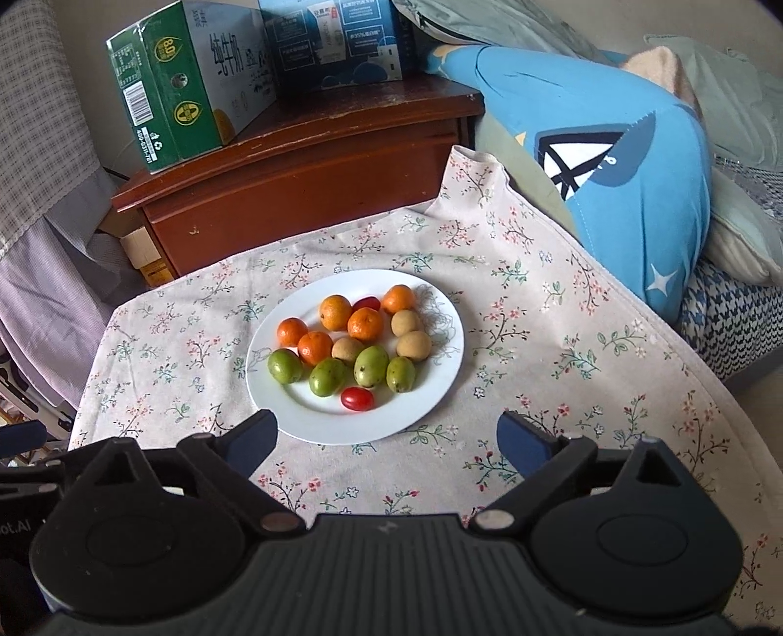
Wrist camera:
Someone wants to drag the red cherry tomato at column 355, row 398 to the green box at column 194, row 76. Do they drag it right or left in the picture? Format: JSON
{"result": "left"}
Is a finger opening of 42 centimetres wide enough for the white plate at column 319, row 420? Format: JSON
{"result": true}
When the white plate at column 319, row 420 is moved to the green box at column 194, row 76, does it go right or left in the photo? Format: JSON
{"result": "left"}
The white plate at column 319, row 420 won't move. To reach it, does the green box at column 194, row 76 go up or down in the image? Format: JSON
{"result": "down"}
Which way, up or down in the image, would the red cherry tomato at column 355, row 398 have to slide to end up at the green box at column 194, row 76? Format: JSON
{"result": "up"}
